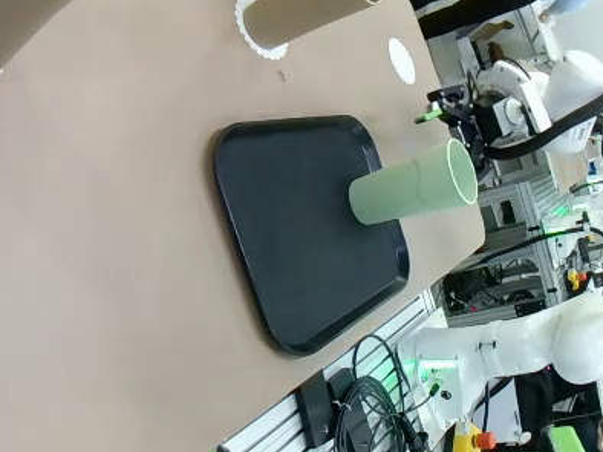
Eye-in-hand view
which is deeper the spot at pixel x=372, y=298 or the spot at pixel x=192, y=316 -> the spot at pixel x=372, y=298
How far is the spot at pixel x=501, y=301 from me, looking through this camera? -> ~105.9 in
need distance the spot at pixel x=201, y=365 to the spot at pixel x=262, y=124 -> ~11.1 in
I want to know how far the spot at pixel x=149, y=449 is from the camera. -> ~16.7 in
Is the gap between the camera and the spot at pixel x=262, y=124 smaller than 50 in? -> yes
